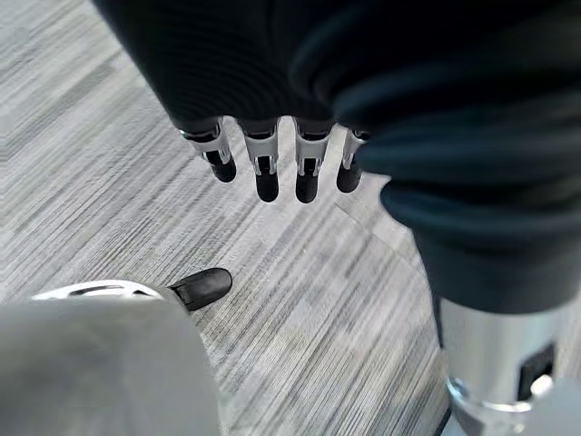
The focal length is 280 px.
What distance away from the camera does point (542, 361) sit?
6.5 centimetres

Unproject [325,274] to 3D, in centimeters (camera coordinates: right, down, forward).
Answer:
(6.3, 8.8, 61.9)

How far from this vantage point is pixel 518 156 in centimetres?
4.6

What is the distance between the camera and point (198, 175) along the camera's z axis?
23.17 inches

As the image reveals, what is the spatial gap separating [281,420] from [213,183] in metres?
0.489

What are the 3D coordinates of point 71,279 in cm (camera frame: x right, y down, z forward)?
(-40.0, 7.9, 50.6)

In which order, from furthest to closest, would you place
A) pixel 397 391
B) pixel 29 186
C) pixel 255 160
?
pixel 397 391, pixel 29 186, pixel 255 160

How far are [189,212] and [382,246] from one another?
1.426ft

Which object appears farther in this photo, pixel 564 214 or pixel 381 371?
pixel 381 371

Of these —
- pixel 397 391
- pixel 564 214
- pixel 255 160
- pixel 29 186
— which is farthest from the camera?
pixel 397 391

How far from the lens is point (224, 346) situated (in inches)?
21.58

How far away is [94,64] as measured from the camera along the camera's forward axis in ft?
1.897

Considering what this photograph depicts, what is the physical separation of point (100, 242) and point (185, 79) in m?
0.573

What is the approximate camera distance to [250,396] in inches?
21.46

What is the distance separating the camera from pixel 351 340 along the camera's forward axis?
61.0 centimetres

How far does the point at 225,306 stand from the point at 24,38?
669 mm

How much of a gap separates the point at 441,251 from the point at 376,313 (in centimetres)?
61.5

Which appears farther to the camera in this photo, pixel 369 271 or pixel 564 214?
pixel 369 271

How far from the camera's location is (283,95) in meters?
0.068

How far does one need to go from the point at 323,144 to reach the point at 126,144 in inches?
22.50

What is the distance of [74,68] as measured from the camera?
1.862ft

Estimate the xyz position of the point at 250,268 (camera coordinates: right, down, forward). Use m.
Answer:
(-0.096, 0.070, 0.583)

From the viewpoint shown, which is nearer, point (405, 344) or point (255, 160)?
point (255, 160)
